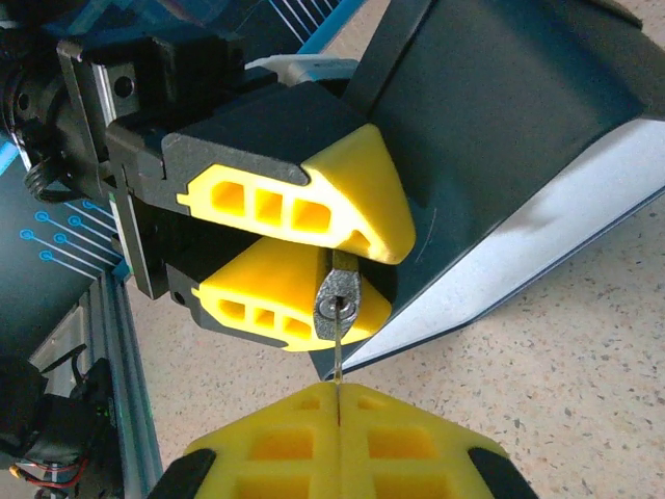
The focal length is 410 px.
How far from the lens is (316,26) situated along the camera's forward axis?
692 mm

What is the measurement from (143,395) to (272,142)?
43.7 cm

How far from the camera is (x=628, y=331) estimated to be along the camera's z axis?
0.214 metres

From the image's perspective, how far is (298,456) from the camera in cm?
7.2

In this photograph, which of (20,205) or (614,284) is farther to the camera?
(20,205)

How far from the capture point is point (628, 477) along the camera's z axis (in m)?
0.186

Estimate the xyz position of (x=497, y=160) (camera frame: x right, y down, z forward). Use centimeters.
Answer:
(4.3, -2.5, 10.8)

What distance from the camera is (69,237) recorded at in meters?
0.653

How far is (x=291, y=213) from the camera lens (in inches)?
4.31

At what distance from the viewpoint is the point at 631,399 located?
0.199 metres

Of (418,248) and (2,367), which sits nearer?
(418,248)

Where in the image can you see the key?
(339,360)

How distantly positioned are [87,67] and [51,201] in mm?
77

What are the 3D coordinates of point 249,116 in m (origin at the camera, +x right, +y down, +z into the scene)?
(-0.024, -0.038, 0.114)

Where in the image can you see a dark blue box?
(509,135)

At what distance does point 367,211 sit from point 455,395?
0.185 meters

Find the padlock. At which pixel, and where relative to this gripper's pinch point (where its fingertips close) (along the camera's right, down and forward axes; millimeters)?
(339, 299), offset (0, -21, 26)

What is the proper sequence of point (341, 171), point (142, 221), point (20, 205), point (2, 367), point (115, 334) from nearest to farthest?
point (341, 171)
point (142, 221)
point (2, 367)
point (115, 334)
point (20, 205)

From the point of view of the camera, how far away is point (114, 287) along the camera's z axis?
660 millimetres
